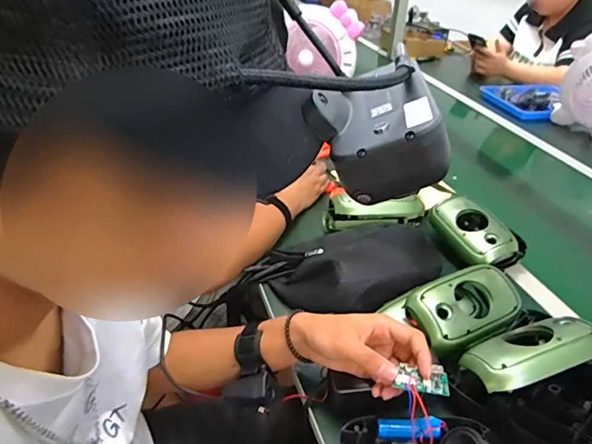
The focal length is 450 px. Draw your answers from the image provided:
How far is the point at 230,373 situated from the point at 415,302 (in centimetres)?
24.7

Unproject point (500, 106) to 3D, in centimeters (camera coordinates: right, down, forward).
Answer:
(64.4, -35.7, 140.5)

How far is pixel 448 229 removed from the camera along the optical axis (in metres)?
0.739

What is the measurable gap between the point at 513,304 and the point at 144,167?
0.530 metres

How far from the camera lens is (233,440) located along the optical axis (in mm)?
638

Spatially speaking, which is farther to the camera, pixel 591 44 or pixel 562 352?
pixel 591 44

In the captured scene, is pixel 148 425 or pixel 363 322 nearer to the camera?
pixel 363 322

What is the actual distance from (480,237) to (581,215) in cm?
92.1

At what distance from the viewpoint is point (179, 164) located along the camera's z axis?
198 mm

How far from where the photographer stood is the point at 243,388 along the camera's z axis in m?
0.523

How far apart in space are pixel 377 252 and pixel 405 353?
202 millimetres

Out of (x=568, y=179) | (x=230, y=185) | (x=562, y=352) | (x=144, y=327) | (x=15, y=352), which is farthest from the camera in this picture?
(x=568, y=179)

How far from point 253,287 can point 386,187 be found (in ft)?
1.758

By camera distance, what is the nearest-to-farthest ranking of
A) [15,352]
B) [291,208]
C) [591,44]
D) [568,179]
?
[15,352] → [291,208] → [591,44] → [568,179]

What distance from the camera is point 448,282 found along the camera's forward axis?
57.3 centimetres

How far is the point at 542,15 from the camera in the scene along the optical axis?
1701mm

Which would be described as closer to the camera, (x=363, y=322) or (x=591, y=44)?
(x=363, y=322)

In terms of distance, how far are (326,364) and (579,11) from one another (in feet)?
5.823

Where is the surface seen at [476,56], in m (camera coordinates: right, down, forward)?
(0.646, -0.581, 1.620)

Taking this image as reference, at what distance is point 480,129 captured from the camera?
192.9 centimetres

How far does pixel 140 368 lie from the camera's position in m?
0.557

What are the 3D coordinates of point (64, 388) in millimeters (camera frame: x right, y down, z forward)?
(-182, 133, 360)

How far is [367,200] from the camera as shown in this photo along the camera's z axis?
19.6 cm
